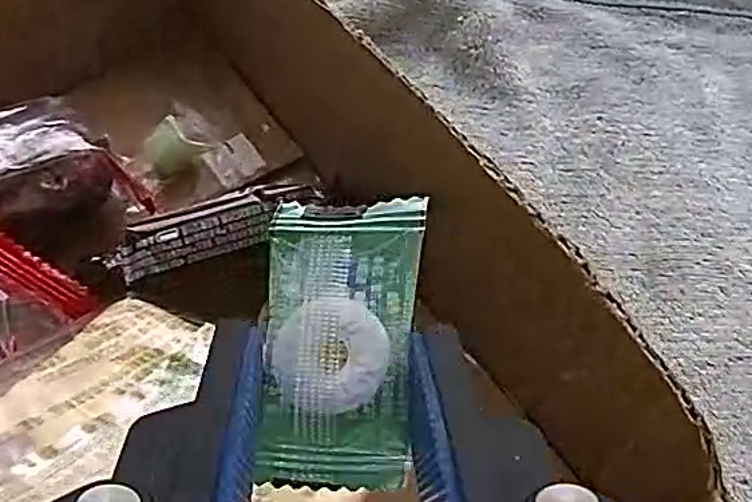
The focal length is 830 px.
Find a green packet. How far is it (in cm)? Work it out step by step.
Position in the image: (337, 268)
Opposite edges: (331, 486), (349, 209)
Span in the image = sqrt((349 - 331)**2 + (486 - 209)**2) = 278 px
Actual span ~ 4.5 cm
Distance = focal length * actual span / span in the image = 830 * 4.5 / 278 = 13.4 cm
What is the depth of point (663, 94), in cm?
28.1
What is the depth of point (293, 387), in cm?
12.6
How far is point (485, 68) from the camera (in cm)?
28.9
